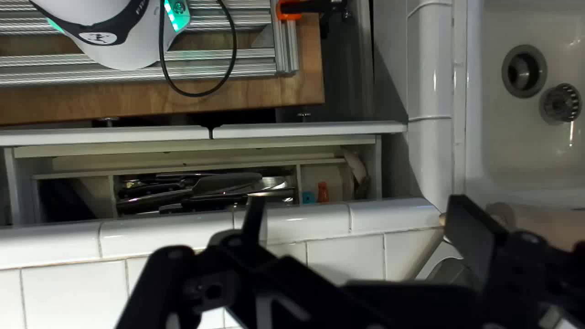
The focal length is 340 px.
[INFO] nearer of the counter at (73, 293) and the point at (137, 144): counter at (73, 293)
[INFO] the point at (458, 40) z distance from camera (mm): 454
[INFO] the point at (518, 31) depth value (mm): 510
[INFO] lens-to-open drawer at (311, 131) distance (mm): 492
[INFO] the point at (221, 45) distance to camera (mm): 507
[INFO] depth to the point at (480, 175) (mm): 480
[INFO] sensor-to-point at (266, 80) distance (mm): 522
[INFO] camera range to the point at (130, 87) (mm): 499
